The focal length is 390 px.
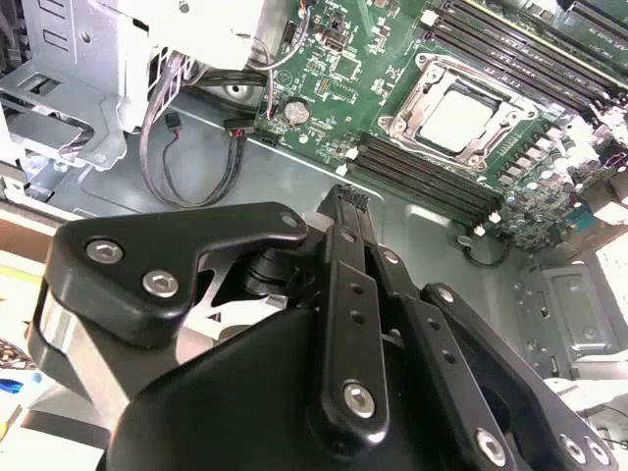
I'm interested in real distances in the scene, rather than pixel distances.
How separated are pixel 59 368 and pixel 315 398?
58 mm

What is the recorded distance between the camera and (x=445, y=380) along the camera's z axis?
0.076m

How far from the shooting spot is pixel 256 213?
0.365 ft

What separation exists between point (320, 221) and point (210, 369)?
8.0 centimetres

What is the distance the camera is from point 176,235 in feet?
0.288

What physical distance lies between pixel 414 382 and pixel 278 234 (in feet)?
0.167

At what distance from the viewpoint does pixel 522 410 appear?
9.0 cm

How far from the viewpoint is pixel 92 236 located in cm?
7.7

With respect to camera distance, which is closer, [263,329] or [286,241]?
[263,329]

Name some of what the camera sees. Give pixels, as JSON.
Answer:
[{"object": "silver cpu cover", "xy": [424, 79]}]

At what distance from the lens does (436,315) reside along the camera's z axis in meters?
0.098

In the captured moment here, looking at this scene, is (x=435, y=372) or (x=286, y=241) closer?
(x=435, y=372)

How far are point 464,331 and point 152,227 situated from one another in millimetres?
86

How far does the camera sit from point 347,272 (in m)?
0.100

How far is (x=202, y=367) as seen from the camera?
0.216 ft

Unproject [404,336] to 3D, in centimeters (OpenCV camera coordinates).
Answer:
(2.2, 2.5, 9.3)

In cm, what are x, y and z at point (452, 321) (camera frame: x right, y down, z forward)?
(4.0, 2.6, 11.1)
